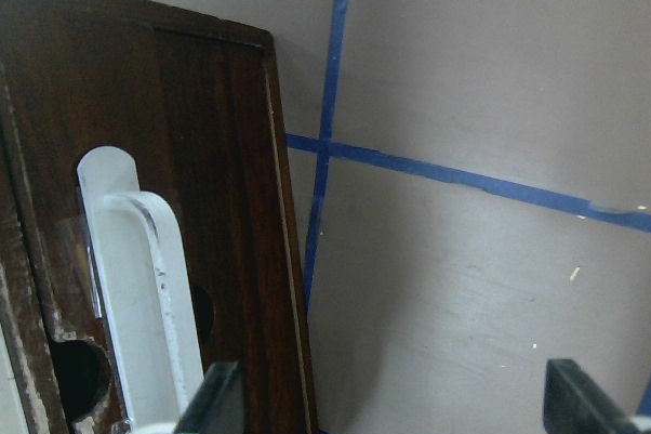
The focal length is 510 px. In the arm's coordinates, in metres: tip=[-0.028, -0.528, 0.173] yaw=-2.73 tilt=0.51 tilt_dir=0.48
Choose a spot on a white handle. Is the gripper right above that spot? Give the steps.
White handle: pixel (133, 224)
Going straight down, the gripper lands at: (521, 249)
Offset right in the image ~ -0.136 m
Offset up in the image ~ 0.034 m
Image right, in the arm's axes = (cos(yaw), sin(yaw)) = (cos(-2.73), sin(-2.73)) = (-0.916, -0.400)
Image up, in the arm's axes = (-sin(yaw), cos(yaw)) = (0.400, -0.916)
Move = offset right * image right + offset up * image up = -0.136 * (-0.916, -0.400) + 0.034 * (0.400, -0.916) = (0.138, 0.023) m
New position = tip + move = (-0.028, -0.528) + (0.138, 0.023) = (0.110, -0.505) m
Distance to move = sqrt(0.138**2 + 0.023**2) = 0.140 m
Lined up (within 0.02 m)? 0.140 >= 0.02, so no
